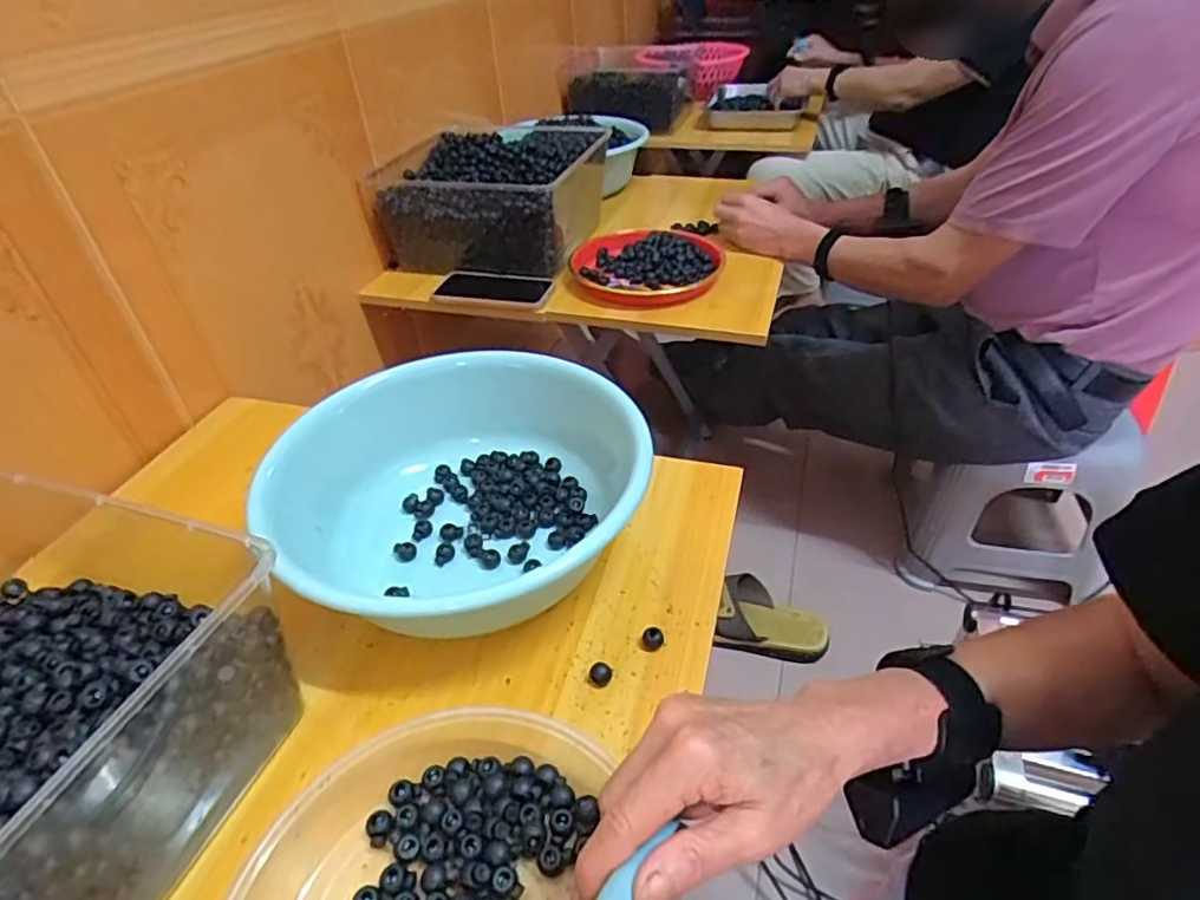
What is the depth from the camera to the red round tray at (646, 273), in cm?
95.1
